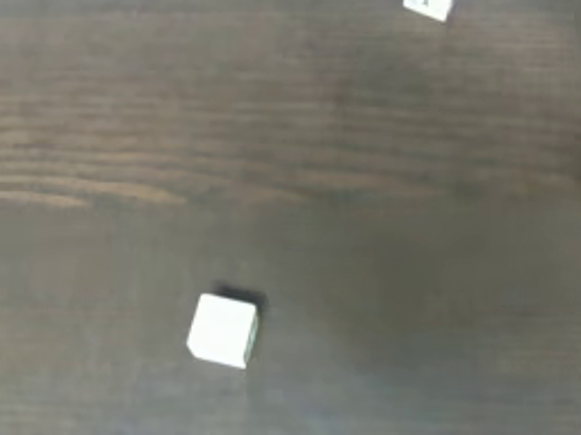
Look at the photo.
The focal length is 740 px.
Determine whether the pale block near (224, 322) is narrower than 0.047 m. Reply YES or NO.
YES.
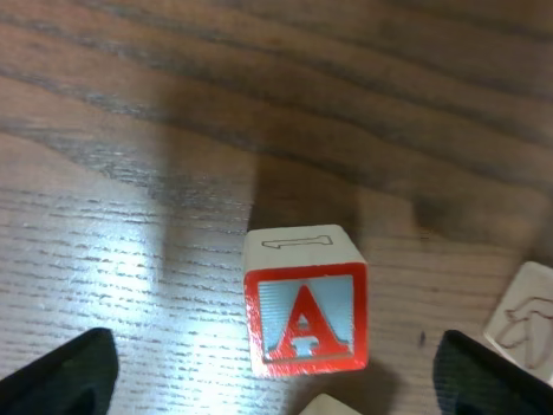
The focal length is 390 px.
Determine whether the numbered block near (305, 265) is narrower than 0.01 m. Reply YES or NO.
NO.
